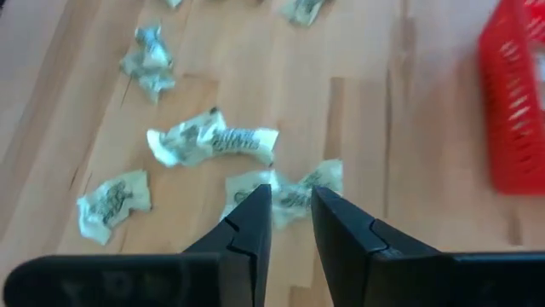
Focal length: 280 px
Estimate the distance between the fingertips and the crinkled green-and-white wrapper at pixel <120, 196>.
14.5 cm

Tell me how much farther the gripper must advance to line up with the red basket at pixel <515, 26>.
8.8 cm

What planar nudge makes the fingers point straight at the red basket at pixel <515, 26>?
Right 13.8 cm, up 6.9 cm

